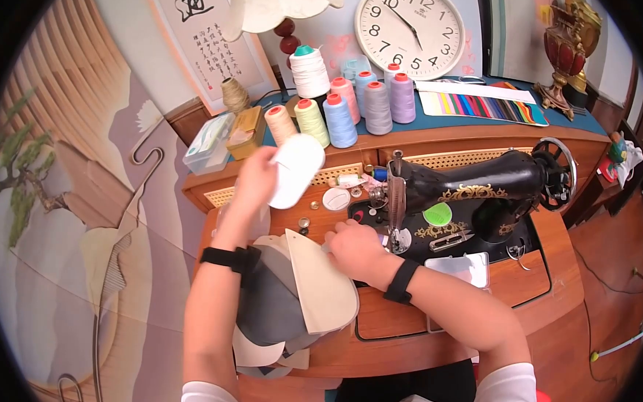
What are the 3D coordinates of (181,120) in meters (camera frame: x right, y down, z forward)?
(-0.588, -0.345, 0.769)

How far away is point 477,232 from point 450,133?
0.209 metres

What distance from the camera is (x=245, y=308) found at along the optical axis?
33.1cm

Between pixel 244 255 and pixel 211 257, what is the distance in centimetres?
5.1

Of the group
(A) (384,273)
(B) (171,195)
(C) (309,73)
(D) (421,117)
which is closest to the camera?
(A) (384,273)

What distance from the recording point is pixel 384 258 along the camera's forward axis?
30.4 centimetres

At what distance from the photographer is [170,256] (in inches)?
36.27

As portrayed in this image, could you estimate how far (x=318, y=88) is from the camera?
1.276 feet

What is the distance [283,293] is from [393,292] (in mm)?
173

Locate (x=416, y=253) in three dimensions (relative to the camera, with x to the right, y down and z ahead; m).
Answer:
(0.179, 0.098, 0.390)

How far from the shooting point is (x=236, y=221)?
29.3 centimetres

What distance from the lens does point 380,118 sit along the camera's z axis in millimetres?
413

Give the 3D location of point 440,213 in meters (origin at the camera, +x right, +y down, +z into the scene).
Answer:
(0.242, 0.024, 0.414)

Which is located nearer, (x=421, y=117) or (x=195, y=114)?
(x=421, y=117)

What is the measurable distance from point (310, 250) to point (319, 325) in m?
0.151

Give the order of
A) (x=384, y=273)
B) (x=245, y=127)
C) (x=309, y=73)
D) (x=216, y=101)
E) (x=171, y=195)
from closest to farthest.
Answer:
(x=384, y=273), (x=309, y=73), (x=245, y=127), (x=216, y=101), (x=171, y=195)

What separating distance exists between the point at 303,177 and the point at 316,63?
21.2 centimetres

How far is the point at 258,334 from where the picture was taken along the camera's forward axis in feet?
0.998

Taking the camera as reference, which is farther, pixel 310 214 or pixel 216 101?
pixel 216 101

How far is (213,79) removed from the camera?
24.34 inches

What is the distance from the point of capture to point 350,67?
1.692ft

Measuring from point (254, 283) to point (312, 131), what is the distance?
0.293m

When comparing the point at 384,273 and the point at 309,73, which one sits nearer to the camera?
the point at 384,273
